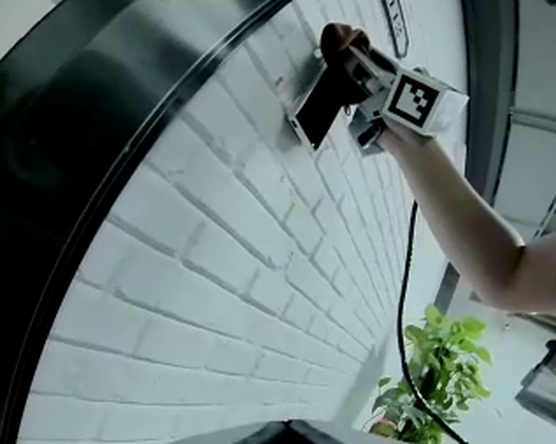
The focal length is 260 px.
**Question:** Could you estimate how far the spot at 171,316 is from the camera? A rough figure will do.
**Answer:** 12 in.

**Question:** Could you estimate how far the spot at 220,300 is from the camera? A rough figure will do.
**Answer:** 14 in.

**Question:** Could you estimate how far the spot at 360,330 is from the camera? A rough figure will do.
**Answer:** 35 in.

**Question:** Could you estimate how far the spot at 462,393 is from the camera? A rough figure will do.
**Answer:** 37 in.

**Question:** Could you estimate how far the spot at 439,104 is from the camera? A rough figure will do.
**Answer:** 12 in.

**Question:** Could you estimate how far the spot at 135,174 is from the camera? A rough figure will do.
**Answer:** 10 in.

